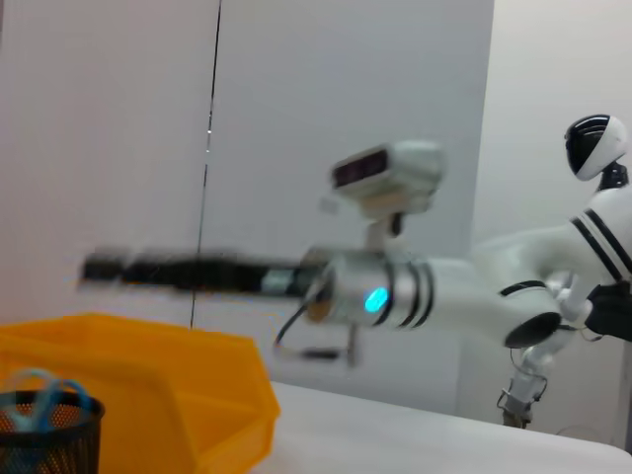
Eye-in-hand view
(1) How far does the camera sit from the spot at pixel (109, 244)?
Solution: I'd estimate 27.7in.
(2) which is nearer, the spot at pixel (495, 358) or the spot at pixel (16, 88)
Solution: The spot at pixel (16, 88) is the nearer one.
(3) distance from camera to the spot at pixel (21, 120)?
Solution: About 22.2in from the camera.
(4) Which is farther away in this picture, the spot at pixel (225, 390) or the spot at pixel (552, 39)?
Solution: The spot at pixel (552, 39) is the more distant one.
(5) In three-dimensional space, how far apart are the spot at pixel (208, 176) and the spot at pixel (225, 390)?
Solution: Looks like 16.9in.
